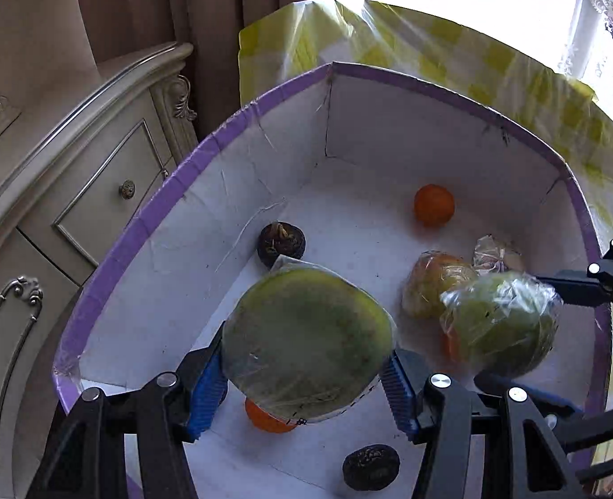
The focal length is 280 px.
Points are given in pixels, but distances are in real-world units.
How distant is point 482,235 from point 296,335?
0.253m

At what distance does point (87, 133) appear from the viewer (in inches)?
8.71

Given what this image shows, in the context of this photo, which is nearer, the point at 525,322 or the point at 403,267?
the point at 525,322

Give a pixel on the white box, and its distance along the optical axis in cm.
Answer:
(162, 230), 12.8 cm

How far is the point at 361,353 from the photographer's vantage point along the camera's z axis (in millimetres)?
85

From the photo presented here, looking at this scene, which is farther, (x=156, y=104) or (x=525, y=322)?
(x=156, y=104)

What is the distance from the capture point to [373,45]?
0.288 m

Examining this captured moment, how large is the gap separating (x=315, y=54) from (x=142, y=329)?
28.4 centimetres

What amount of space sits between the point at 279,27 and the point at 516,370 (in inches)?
11.10

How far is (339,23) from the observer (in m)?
0.225

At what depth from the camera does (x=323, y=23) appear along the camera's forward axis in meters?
0.207

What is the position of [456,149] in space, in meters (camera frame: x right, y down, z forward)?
(0.145, -0.097, 0.225)

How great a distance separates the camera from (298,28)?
180mm

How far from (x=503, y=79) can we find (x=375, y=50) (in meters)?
0.293

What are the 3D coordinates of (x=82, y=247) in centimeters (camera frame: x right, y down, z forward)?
(-29.9, -0.6, 27.8)

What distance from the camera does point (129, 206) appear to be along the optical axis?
353 millimetres

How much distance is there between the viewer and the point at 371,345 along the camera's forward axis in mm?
86

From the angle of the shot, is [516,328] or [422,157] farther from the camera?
[422,157]

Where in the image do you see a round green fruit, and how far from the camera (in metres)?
(306,342), 0.085 metres
